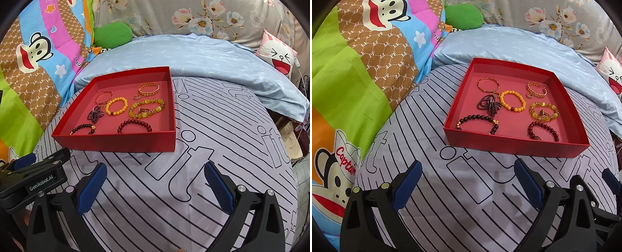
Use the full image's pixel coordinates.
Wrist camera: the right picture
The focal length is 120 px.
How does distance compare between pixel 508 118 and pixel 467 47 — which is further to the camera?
pixel 467 47

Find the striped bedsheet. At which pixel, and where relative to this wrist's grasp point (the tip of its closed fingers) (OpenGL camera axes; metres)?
(467, 194), offset (0.001, -0.059, -0.014)

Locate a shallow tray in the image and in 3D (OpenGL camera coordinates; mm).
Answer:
(515, 144), at (65, -25, -147)

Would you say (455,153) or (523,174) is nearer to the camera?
(523,174)

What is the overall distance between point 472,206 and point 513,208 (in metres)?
0.057

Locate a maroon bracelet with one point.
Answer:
[543,131]

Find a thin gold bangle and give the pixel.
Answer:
(488,85)

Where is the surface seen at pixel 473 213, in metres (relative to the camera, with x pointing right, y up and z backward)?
(0.009, -0.117, -0.128)

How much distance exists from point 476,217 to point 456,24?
0.988 metres

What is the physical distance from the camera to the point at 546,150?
0.472 ft

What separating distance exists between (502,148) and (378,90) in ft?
0.909

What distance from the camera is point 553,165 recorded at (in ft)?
0.508

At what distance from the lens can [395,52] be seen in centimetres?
22.3

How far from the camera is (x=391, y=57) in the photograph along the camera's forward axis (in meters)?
0.220

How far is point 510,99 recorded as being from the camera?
0.814 ft

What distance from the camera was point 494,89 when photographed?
270mm

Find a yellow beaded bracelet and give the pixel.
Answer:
[513,101]

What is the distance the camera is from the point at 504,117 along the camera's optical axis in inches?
8.59

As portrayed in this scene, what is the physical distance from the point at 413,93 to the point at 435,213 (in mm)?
272

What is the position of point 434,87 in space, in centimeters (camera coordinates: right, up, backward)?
(-8.3, 10.0, -29.0)

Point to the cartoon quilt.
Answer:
(350, 77)

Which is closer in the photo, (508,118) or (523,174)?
(523,174)

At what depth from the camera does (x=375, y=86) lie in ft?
0.664
